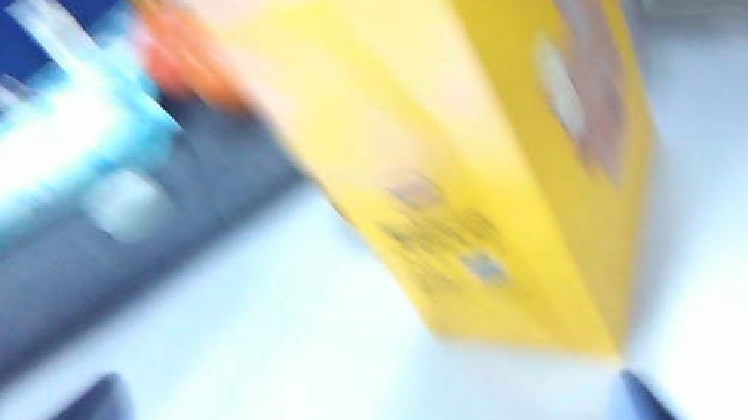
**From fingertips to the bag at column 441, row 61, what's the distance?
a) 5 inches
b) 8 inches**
a

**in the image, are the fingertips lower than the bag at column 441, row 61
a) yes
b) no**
a

